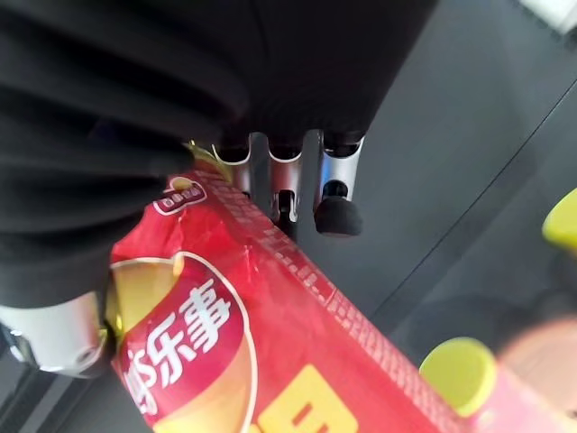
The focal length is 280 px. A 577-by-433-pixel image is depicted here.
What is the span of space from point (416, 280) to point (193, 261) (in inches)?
16.54

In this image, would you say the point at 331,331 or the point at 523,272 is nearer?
the point at 331,331

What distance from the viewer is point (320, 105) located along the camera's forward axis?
79 millimetres

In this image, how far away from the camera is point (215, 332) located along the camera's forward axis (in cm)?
7.6

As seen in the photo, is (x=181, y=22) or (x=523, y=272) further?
(x=523, y=272)

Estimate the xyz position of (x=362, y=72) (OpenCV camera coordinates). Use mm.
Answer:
(21, -37, 67)

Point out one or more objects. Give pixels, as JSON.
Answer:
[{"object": "red canister", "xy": [261, 334]}]

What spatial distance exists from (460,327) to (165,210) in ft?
1.566

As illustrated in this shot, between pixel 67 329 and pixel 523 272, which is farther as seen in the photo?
pixel 523 272

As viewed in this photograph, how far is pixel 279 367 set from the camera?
0.073 m

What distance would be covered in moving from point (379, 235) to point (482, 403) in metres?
0.233

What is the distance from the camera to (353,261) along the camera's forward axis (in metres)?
0.436

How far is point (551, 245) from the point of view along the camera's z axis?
1.284ft

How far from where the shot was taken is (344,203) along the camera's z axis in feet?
0.428

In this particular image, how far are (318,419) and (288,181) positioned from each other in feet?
0.344

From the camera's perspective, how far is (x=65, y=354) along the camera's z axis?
76 mm

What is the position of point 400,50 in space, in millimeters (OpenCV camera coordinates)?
(27, -38, 60)

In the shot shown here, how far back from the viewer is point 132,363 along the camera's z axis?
7.9cm
